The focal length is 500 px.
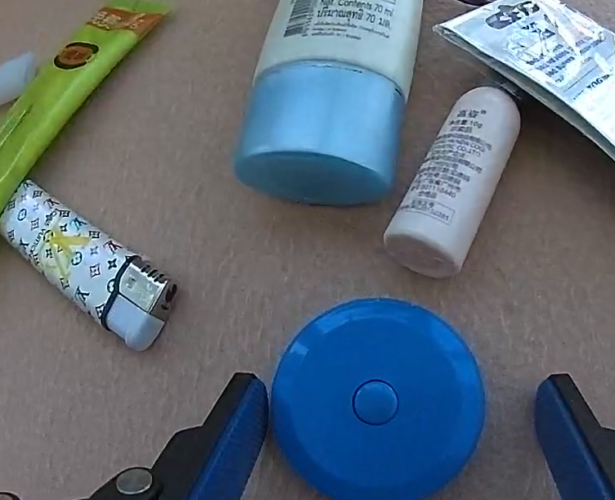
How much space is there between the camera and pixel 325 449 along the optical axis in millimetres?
108

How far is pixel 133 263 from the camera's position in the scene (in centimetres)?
14.0

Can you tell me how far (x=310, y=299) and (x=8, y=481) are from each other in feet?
0.403

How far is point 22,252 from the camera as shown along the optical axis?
0.155m

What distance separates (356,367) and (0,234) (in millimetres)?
148

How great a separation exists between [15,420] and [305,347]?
0.109 meters

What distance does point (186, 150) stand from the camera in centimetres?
16.2

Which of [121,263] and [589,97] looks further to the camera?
[121,263]

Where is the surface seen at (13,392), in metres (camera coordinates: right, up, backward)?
(-0.102, -0.047, -0.147)

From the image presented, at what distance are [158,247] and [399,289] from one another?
2.93 inches

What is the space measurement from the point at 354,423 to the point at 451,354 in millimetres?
27

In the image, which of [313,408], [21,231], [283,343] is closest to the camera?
[313,408]

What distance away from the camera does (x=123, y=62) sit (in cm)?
18.7

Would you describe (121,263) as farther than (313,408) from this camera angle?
Yes

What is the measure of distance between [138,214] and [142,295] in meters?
0.034

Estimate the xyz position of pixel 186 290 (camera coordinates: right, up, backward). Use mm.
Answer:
(-36, -12, -144)

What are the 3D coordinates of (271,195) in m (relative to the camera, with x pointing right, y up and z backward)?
(-0.011, 0.016, -0.149)

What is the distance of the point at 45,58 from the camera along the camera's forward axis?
20.4cm

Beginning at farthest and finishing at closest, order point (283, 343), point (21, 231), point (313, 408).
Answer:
1. point (21, 231)
2. point (283, 343)
3. point (313, 408)

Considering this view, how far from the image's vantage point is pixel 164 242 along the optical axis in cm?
15.2

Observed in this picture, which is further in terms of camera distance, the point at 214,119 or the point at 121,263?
the point at 214,119

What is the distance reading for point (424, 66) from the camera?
0.508ft

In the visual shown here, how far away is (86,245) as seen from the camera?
146 mm
